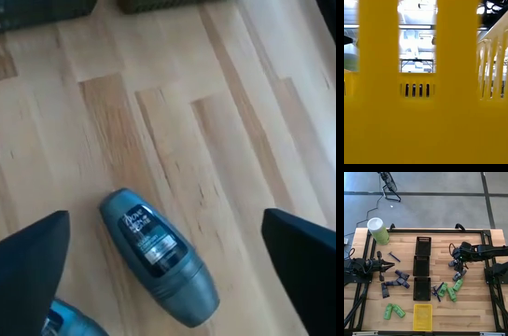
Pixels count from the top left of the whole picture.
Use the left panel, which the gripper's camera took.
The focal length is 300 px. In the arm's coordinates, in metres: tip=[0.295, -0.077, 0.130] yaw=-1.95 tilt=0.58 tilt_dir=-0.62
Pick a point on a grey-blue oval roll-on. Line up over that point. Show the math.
Grey-blue oval roll-on: pixel (159, 254)
Going straight down, the gripper lands at: (134, 225)
Gap right in the image ≈ 0.016 m
Gap up in the image ≈ -0.019 m
Image right, in the arm's axes = (cos(yaw), sin(yaw)) = (cos(-1.95), sin(-1.95)) = (-0.370, -0.929)
Image up, in the arm's axes = (-sin(yaw), cos(yaw)) = (0.929, -0.370)
Move = gap right · image right + gap up · image up = 0.016 · (-0.370, -0.929) + (-0.019) · (0.929, -0.370) = (-0.024, -0.008) m
New position = tip + move = (0.295, -0.077) + (-0.024, -0.008) = (0.271, -0.085) m
Length of the move = √((-0.024)² + (-0.008)²) = 0.025 m
Lined up to begin with (within 0.02 m)? 0.025 ≥ 0.02, so no
